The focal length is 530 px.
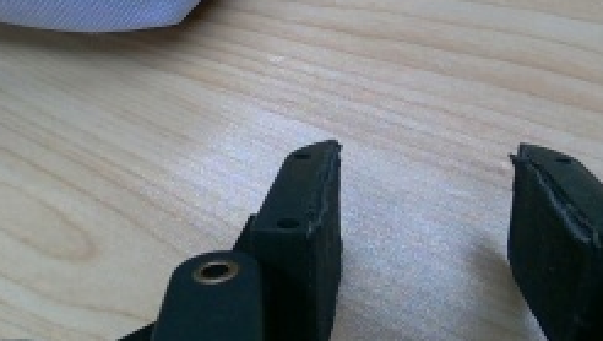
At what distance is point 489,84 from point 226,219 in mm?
73

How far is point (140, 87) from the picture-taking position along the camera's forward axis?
0.141 m

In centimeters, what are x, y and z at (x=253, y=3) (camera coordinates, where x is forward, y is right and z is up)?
(15.4, -1.3, 4.7)

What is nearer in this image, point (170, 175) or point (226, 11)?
point (170, 175)

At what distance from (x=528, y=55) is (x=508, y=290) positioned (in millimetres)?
67

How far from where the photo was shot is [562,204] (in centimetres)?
7.3

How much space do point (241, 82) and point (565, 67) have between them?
0.085 m

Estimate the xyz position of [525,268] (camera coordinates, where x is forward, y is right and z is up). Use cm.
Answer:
(8.9, 3.9, -1.7)

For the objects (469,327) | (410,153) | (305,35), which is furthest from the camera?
(305,35)

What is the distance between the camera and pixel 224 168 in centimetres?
12.6

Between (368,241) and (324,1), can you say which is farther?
(324,1)

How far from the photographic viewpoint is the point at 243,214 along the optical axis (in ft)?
0.393

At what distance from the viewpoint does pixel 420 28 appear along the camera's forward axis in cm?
14.4

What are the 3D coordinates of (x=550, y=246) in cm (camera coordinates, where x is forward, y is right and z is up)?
(7.5, 3.7, -1.1)

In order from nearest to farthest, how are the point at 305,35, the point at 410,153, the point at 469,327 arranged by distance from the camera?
the point at 469,327 < the point at 410,153 < the point at 305,35

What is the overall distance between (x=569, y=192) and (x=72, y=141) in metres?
0.111

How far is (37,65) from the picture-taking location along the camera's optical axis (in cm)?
14.8

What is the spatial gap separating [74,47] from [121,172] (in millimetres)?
44

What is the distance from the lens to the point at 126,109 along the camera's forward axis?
13.8cm

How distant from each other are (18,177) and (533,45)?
5.16 inches

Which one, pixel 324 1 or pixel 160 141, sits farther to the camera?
pixel 324 1

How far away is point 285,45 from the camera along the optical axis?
0.476 feet

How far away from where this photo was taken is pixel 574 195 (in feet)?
0.237
